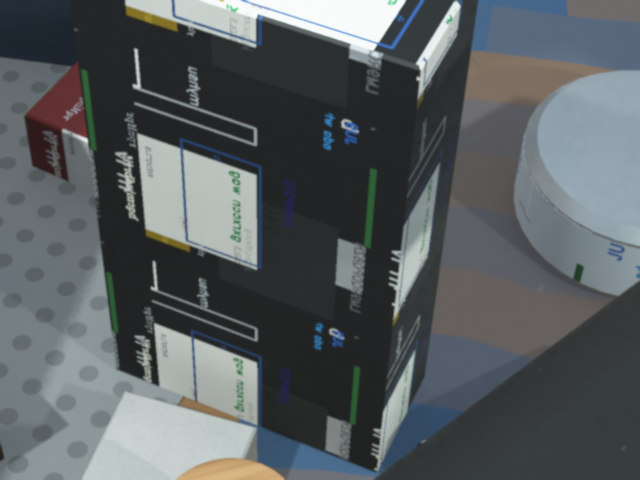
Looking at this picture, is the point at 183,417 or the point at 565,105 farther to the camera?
the point at 565,105

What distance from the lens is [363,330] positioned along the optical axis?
0.396 meters

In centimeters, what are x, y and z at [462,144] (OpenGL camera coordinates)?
(5.3, 3.5, -54.1)

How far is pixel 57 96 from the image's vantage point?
1.679 feet

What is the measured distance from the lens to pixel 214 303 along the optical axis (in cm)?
41.8

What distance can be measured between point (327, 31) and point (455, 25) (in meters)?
0.032

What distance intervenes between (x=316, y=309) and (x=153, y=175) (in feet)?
0.189

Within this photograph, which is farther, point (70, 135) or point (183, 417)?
point (70, 135)

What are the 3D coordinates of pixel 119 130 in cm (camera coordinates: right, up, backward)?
(-5.2, 2.9, -38.1)

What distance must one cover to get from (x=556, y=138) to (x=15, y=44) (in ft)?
0.690

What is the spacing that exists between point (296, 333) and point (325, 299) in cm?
2.1

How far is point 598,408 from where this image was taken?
0.177 metres

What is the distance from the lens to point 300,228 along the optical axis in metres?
0.377

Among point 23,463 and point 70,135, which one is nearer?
point 23,463

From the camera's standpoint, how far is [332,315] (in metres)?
0.398

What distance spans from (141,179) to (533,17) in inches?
9.92

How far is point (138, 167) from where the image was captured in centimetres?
38.8

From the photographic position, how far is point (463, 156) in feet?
1.763

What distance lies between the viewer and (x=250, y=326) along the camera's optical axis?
41.8 cm

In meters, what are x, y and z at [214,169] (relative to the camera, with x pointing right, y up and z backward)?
(-0.027, 0.018, -0.375)

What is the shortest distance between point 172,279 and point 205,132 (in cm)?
6.6
